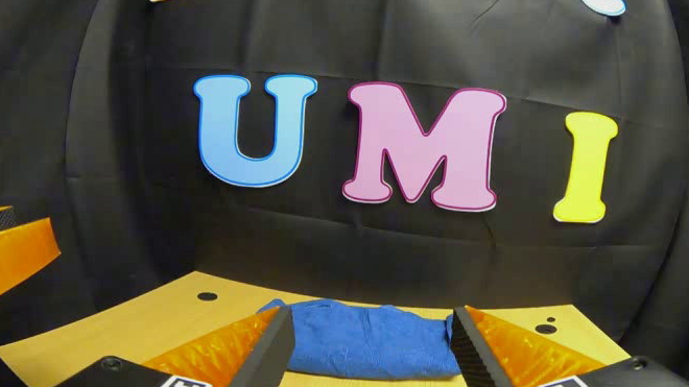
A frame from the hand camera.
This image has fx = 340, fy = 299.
closer: the garment at (371, 339) or point (183, 249): The garment at (371, 339)
point (390, 34) depth (from camera): 68.4 centimetres
point (497, 24) camera distance: 63.8 centimetres
